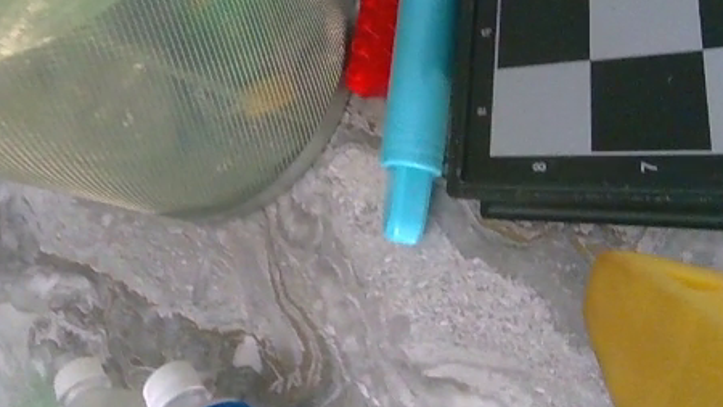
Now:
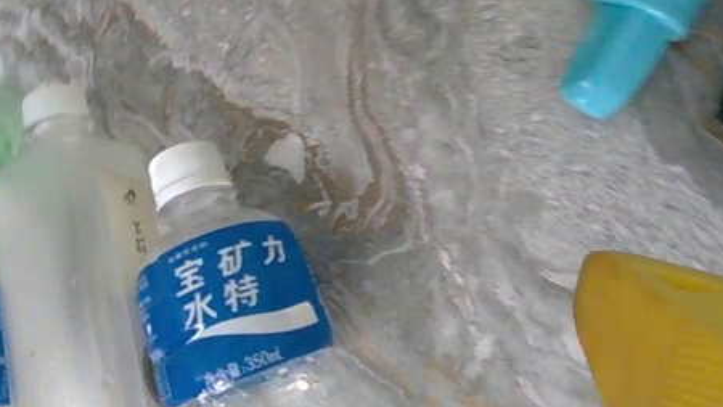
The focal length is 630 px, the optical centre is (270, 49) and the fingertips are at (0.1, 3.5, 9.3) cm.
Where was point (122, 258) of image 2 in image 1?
out of view
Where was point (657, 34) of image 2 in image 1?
[421, 176]
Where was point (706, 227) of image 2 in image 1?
[504, 294]
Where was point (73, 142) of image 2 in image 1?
[93, 400]
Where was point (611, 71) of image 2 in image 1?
[400, 211]
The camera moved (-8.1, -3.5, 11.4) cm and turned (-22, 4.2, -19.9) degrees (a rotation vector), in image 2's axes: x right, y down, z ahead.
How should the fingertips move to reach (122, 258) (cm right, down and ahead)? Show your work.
Same point in image 1: out of view, so can't triangulate
Depth ≈ 25.1 cm
Right of the camera = (x − centre x) × depth ÷ focal length = (122 − 270) × 25.1 ÷ 630 = -5.9 cm
Down from the camera = (y − centre y) × depth ÷ focal length = (258 − 49) × 25.1 ÷ 630 = 8.3 cm
From the fingertips = (right, down, depth) − fingertips = (-5.9, 8.3, 25.1) − (0.1, 3.5, 9.3) = (-6.0, 4.8, 15.8) cm
Between the fingers? no
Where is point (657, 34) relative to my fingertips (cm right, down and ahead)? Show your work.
Same point in image 1: (421, 176)
Lens distortion: small
Without the rotation = (421, 176) rotated by (22, -4.2, 19.9) degrees = (362, -29)
Disparity in x = 362 − 657 = -295 px
Pixels from centre = 362 − 270 = 92 px
Depth = (focal length × move right − pixels from centre × move ahead) ÷ disparity = (630 × (-8.1) − 92 × 11.4) ÷ (-295) = (-5103 − 1048.8) ÷ (-295) = -6151.8 ÷ (-295) = 20.9 cm
Right of the camera = (x − centre x) × depth ÷ focal length = (657 − 270) × 20.9 ÷ 630 = 12.8 cm
Down from the camera = (y − centre y) × depth ÷ focal length = (34 − 49) × 20.9 ÷ 630 = -0.5 cm
From the fingertips = (right, down, depth) − fingertips = (12.8, -0.5, 20.9) − (0.1, 3.5, 9.3) = (12.7, -4.0, 11.6) cm
Between the fingers? no
